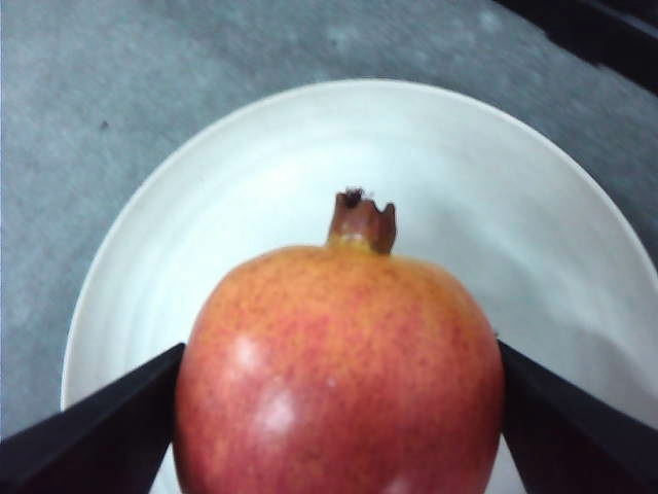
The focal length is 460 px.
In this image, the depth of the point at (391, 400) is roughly 8.1 cm.
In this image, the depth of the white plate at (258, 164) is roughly 19.5 cm.
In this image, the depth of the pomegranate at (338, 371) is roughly 8.2 cm.
